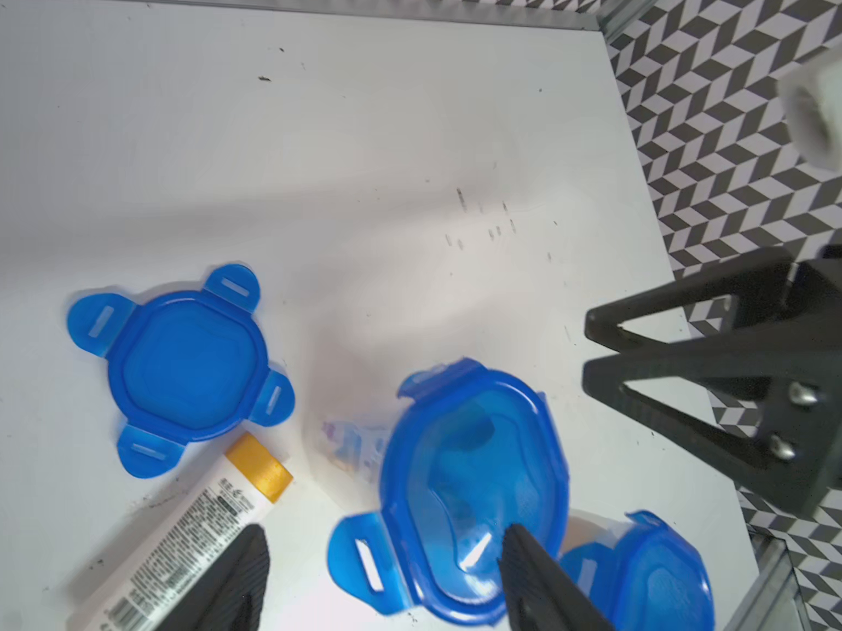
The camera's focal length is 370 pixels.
Q: What's the sideways correction so the jaws line up with the small white bottle?
A: The TCP must translate sideways to align with the small white bottle, by 0.077 metres to the left.
Q: What's the sideways correction so the jaws line up with the blue lid @ (195,378)?
A: The TCP must translate sideways to align with the blue lid @ (195,378), by 0.107 metres to the left.
Q: Is the gripper going to be short of the blue lid @ (195,378) even after moving 0.3 metres in the direction it points?
A: no
